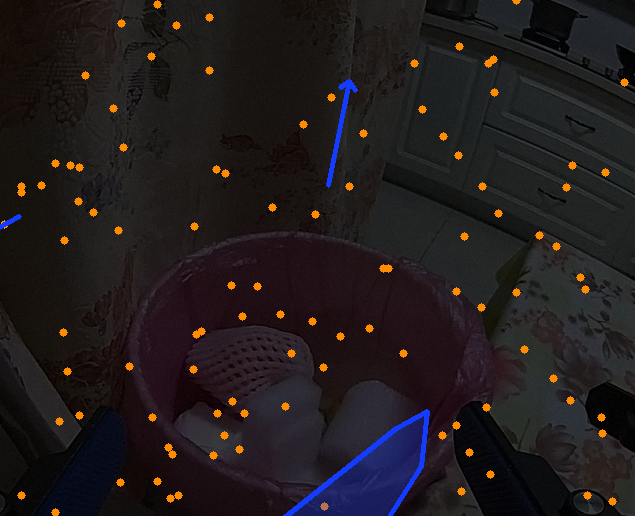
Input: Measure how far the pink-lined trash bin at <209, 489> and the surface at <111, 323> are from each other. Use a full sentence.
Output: From the pink-lined trash bin at <209, 489> to the surface at <111, 323> it is 11.3 cm.
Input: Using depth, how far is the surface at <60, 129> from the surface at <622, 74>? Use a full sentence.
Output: Measured point to point, the surface at <60, 129> and the surface at <622, 74> are 202.9 cm apart.
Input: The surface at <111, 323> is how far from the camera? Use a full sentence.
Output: The image puts the surface at <111, 323> at a depth of 24.8 cm.
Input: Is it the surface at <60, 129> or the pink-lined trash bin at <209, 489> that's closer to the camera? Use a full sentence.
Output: In the depth comparison of the surface at <60, 129> and the pink-lined trash bin at <209, 489>, the closer one is the surface at <60, 129>.
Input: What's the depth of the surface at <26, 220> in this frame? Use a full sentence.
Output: The depth of the surface at <26, 220> is 18.3 cm.
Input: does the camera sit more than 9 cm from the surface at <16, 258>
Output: yes
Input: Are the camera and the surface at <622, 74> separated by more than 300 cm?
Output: no
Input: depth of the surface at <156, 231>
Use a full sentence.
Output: The surface at <156, 231> is at a depth of 32.6 cm.
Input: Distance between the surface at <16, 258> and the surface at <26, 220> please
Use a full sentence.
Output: The distance of the surface at <16, 258> from the surface at <26, 220> is about 2.1 cm.
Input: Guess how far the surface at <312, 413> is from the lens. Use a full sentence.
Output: Along the camera's viewing axis, the surface at <312, 413> is 31.1 cm out.
